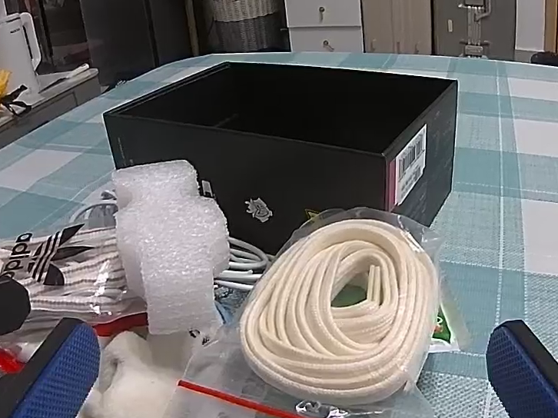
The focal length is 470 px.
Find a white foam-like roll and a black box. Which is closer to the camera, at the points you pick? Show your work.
White foam-like roll: at (358, 353), depth ≈ 13.3 cm
Black box: at (281, 141), depth ≈ 19.5 cm
Depths: 13.3 < 19.5
Closer to the camera: white foam-like roll
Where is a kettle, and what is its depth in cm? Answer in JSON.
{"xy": [8, 44], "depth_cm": 102.8}
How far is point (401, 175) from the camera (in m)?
0.20
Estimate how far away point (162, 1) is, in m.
2.27
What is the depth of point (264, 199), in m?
0.21
